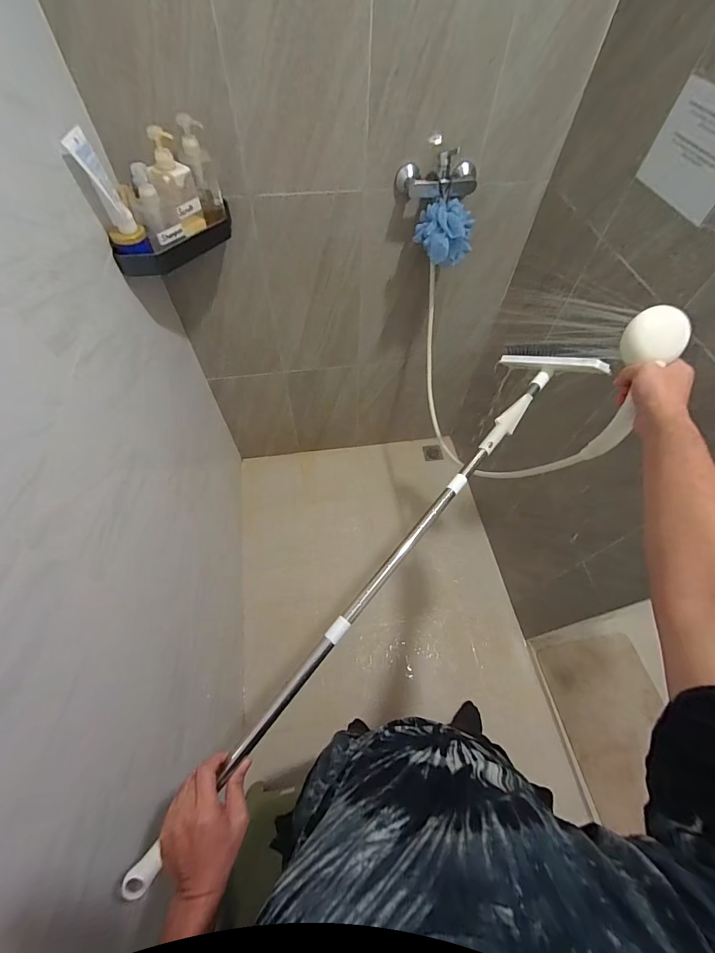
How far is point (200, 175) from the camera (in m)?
0.790
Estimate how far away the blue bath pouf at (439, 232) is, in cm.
96.3
